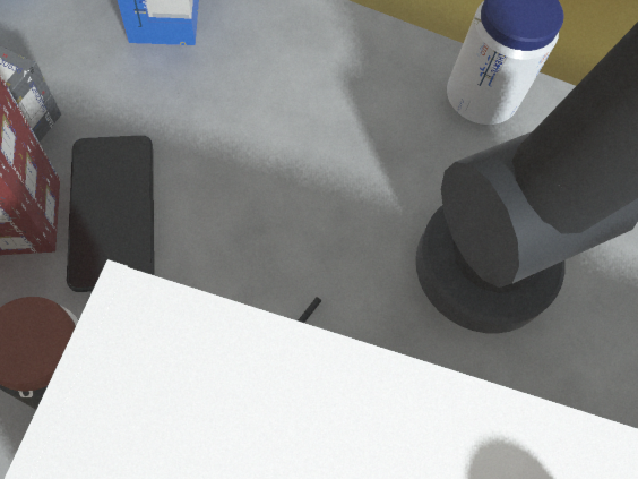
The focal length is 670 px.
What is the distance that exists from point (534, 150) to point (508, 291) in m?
0.178

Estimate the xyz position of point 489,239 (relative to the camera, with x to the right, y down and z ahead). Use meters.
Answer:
(0.117, 0.000, 0.463)

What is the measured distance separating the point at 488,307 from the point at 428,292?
2.07 inches

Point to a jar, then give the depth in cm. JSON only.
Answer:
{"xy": [505, 50], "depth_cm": 57.0}

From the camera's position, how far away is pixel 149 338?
0.321 metres

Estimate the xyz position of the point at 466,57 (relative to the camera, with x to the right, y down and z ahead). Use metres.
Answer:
(0.133, -0.164, 0.610)

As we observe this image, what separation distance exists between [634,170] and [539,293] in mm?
226

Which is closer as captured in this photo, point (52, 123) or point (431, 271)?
point (431, 271)

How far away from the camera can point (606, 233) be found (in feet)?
1.520

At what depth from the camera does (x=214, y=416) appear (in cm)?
30.8

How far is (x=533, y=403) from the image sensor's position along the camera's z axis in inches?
12.68

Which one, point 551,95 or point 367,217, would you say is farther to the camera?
point 551,95

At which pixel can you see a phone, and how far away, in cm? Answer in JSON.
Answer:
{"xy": [110, 207], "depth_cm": 59.1}

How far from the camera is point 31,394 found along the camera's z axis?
0.434 meters

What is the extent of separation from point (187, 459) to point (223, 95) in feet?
1.417

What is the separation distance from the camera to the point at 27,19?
0.678 metres

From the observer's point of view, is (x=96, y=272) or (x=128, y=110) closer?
(x=96, y=272)

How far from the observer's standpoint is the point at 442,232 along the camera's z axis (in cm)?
57.5

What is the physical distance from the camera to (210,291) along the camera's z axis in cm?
57.5
